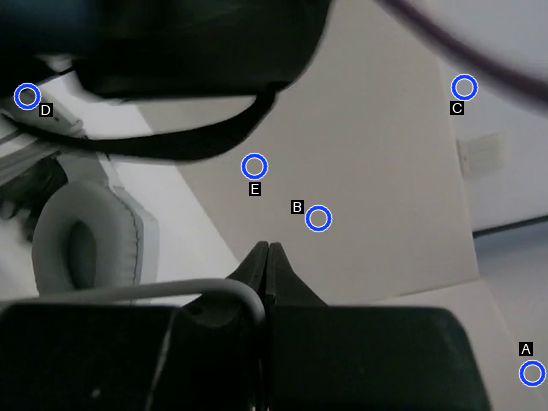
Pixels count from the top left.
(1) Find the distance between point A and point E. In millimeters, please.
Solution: 648
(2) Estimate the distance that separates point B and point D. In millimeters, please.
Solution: 601
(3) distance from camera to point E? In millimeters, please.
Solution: 703
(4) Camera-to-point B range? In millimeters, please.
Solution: 755
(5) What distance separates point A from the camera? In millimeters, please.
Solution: 604
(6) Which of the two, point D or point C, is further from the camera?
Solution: point C
